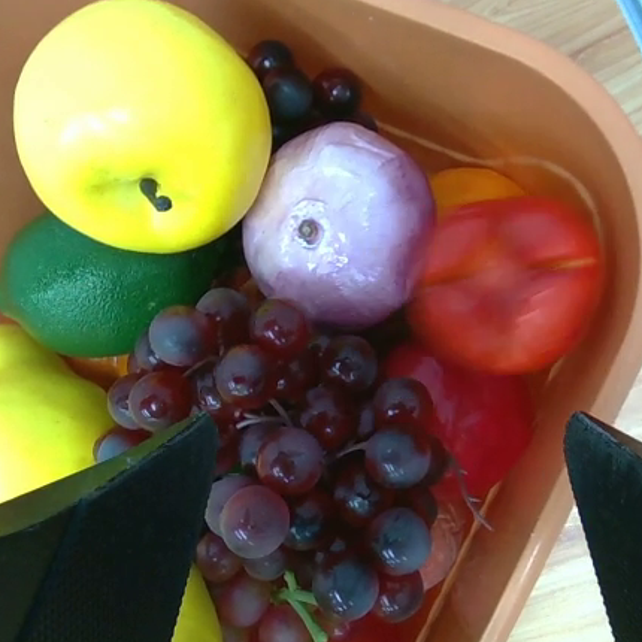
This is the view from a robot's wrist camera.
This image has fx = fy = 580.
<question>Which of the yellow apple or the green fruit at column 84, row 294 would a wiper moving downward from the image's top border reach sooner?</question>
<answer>The yellow apple.</answer>
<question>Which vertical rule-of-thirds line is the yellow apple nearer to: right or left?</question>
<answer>Left.</answer>
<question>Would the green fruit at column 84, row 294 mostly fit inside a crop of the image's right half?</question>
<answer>No.</answer>
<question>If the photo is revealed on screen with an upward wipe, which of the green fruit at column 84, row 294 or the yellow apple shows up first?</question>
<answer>The green fruit.</answer>
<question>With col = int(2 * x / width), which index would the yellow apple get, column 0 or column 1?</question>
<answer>Column 0.</answer>
